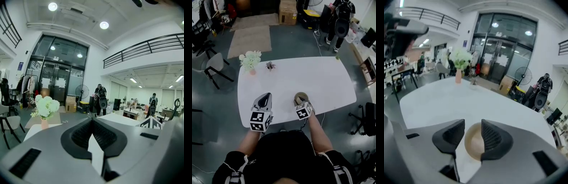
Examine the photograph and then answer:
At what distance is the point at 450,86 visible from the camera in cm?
45.5

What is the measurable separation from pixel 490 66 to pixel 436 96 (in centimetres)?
350.6

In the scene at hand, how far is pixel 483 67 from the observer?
3.42m

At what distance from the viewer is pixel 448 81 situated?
524 millimetres

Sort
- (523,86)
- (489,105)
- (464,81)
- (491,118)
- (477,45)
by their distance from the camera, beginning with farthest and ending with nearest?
(477,45), (523,86), (464,81), (489,105), (491,118)

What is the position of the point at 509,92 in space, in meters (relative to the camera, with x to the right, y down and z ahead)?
(1.877, 0.002, 2.835)

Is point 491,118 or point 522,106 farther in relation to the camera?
point 522,106

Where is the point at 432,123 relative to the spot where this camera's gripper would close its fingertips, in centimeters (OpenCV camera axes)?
(-18.1, 8.3, 7.7)

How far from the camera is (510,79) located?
2.54 metres

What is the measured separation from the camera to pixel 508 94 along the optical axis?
103.39 inches

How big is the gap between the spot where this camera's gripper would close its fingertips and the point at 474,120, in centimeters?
17.4

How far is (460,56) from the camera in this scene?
1.089ft

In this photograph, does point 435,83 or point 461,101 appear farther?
point 435,83

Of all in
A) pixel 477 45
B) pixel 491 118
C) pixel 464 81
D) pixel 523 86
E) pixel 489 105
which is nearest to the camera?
pixel 491 118

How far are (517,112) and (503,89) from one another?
91.00 inches

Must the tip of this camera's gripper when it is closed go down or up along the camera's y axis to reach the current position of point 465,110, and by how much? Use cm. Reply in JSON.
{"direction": "down", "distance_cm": 4.8}

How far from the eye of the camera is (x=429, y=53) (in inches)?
179.03

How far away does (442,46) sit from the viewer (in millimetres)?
4183

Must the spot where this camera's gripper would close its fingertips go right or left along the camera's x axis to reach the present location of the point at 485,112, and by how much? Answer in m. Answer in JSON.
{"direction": "right", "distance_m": 0.072}

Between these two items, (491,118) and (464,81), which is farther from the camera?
(464,81)

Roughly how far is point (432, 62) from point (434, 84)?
561.2 cm

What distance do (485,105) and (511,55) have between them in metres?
3.44

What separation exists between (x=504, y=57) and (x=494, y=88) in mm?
1890

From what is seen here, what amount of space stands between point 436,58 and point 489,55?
20.425ft

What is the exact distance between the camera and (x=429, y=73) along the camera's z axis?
2.87m

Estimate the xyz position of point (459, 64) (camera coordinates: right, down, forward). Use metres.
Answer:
(-0.124, -0.209, 0.385)

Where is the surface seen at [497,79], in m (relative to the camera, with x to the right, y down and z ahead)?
(1.368, -0.804, 3.280)
